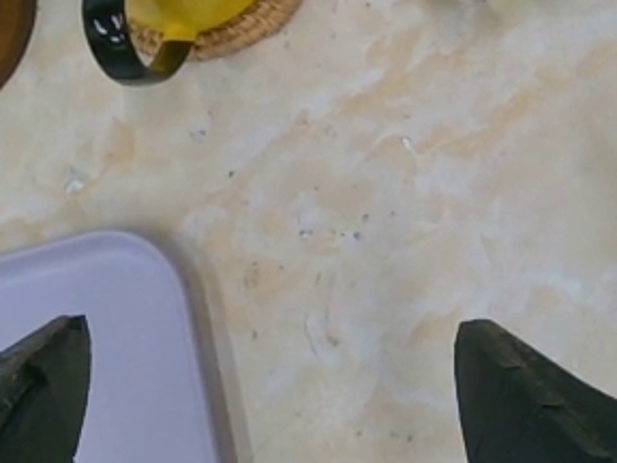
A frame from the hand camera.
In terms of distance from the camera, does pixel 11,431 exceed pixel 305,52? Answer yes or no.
no
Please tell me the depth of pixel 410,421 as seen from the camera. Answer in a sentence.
It's 30.1 centimeters away.
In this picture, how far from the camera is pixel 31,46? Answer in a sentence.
Pixel 31,46 sits about 36.2 centimeters away.
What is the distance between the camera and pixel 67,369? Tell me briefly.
About 13.6 centimeters.
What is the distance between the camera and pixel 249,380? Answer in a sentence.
It's 31.6 centimeters away.
